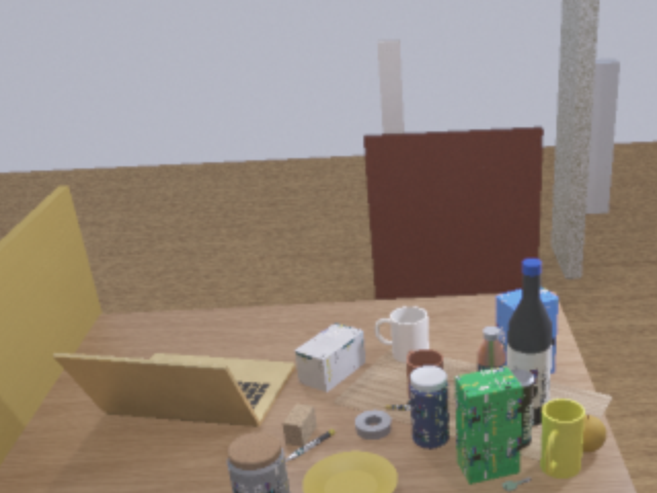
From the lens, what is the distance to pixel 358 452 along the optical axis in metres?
1.335

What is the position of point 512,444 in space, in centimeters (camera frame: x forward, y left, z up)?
(123.9, -29.0, -31.5)

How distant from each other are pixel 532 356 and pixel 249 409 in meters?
0.500

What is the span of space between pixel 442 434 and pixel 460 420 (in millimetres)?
100

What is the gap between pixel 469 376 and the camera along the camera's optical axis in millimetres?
1239

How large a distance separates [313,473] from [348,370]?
323 millimetres

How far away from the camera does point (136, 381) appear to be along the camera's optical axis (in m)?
1.420

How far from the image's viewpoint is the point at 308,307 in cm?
189.2

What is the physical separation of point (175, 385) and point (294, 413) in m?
0.207

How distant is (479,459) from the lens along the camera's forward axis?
123.7 cm

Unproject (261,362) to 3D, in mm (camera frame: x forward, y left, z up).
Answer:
(1654, 135, -239)

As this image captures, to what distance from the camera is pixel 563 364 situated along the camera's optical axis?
1557mm

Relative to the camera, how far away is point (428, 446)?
1340 mm

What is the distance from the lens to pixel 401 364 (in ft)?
5.300
